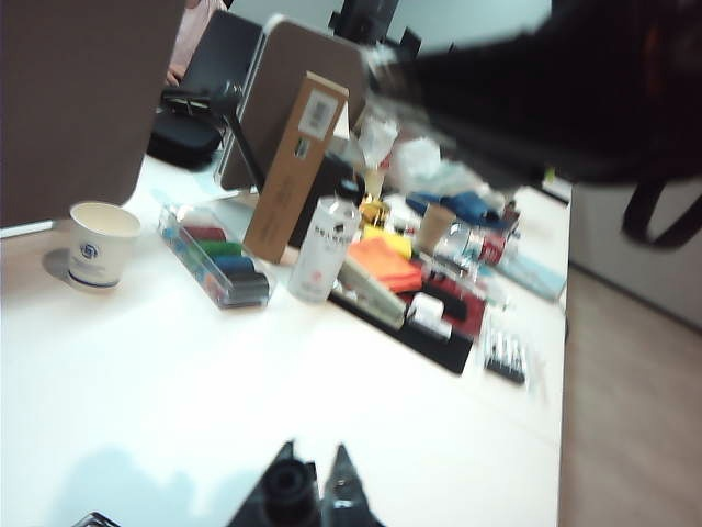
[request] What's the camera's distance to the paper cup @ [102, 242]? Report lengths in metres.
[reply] 0.537 metres.
